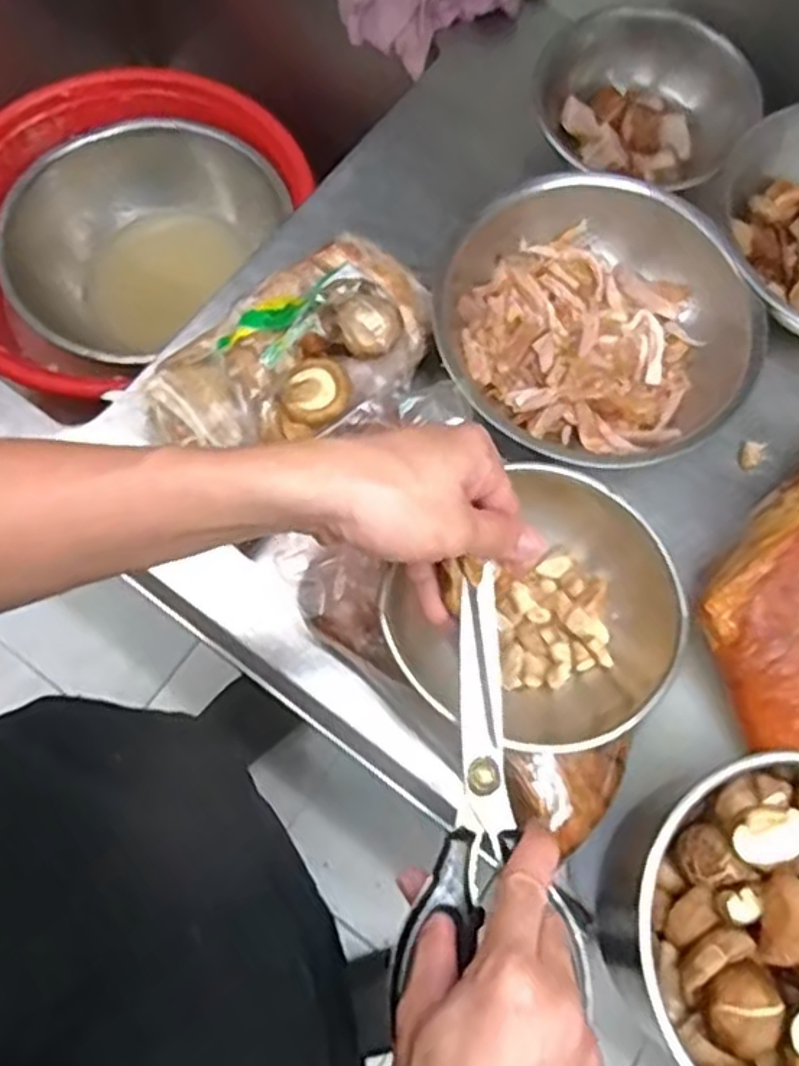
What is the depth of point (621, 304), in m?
0.639
